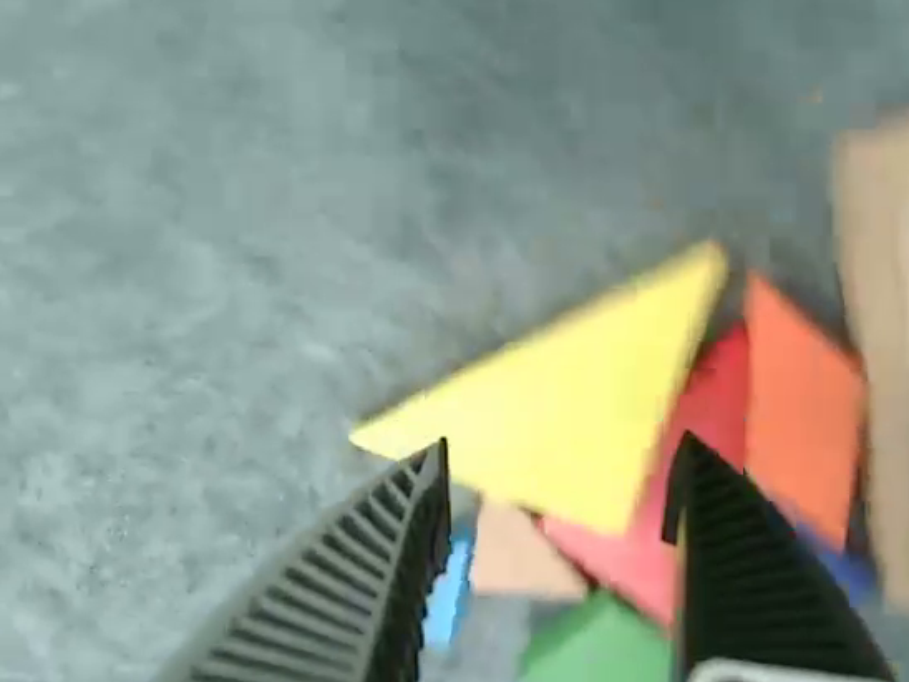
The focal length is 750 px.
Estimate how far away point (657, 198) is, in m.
0.167
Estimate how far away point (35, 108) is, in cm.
16.5
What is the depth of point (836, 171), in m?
0.164
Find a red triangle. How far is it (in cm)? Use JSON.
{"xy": [632, 563], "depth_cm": 18.8}
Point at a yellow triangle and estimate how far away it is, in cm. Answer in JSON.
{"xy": [551, 422], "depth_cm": 17.4}
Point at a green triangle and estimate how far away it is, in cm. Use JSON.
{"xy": [599, 659], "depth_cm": 19.9}
